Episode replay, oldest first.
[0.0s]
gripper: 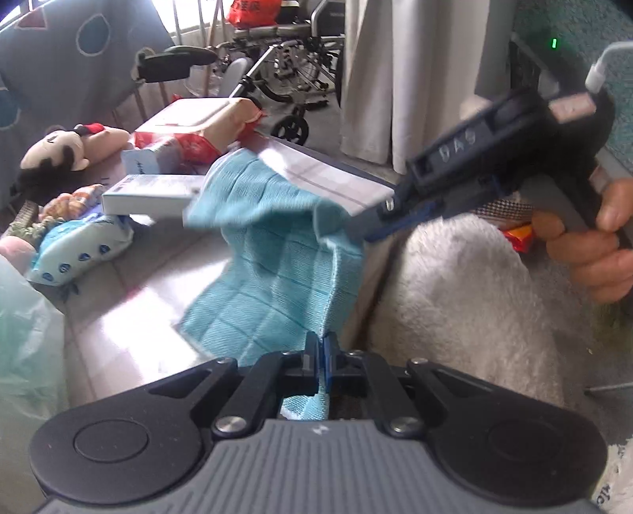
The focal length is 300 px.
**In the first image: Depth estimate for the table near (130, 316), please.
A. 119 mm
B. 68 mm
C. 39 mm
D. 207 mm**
D

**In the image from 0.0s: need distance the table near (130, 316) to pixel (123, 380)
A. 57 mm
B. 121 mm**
A

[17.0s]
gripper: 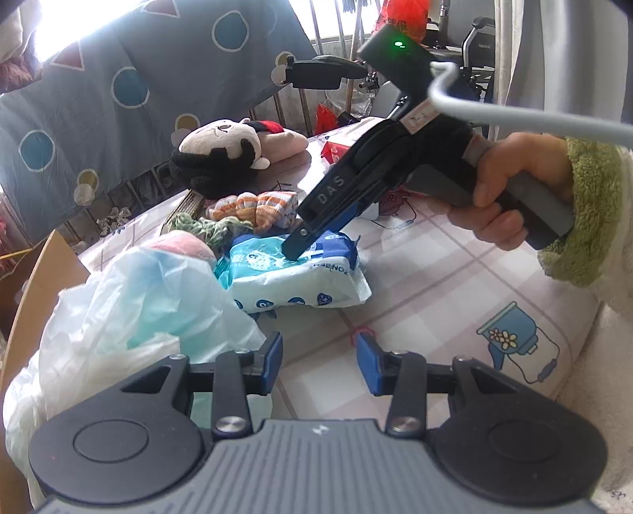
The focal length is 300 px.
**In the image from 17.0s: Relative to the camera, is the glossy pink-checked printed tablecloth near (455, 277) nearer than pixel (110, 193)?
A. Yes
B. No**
A

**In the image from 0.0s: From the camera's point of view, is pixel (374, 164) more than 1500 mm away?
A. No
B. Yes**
A

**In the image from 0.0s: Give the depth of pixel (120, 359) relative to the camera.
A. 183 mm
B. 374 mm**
A

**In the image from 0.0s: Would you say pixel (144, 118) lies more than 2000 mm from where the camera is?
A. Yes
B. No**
B

